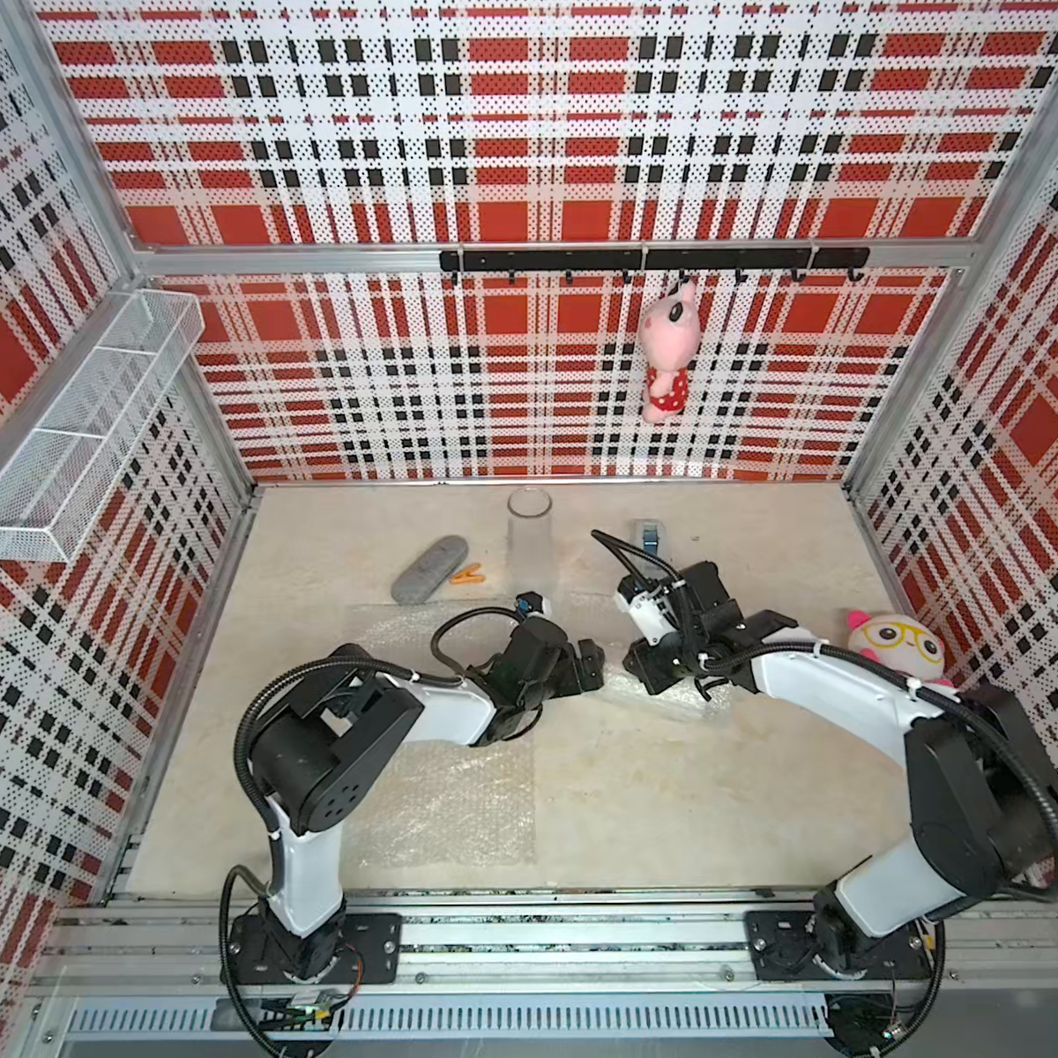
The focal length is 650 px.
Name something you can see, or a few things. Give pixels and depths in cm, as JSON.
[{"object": "grey oval case", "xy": [429, 568], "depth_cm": 107.4}]
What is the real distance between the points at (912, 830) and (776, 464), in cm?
86.6
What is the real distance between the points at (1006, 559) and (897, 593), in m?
0.251
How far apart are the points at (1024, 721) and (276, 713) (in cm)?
56.7
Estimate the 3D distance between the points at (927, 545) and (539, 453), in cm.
69.2
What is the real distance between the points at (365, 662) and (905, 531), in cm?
100.0
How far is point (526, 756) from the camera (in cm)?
89.7
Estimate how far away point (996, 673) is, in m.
0.915
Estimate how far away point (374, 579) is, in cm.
110.3
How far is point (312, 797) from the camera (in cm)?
48.6
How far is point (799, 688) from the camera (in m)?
0.590
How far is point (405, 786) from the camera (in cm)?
87.5
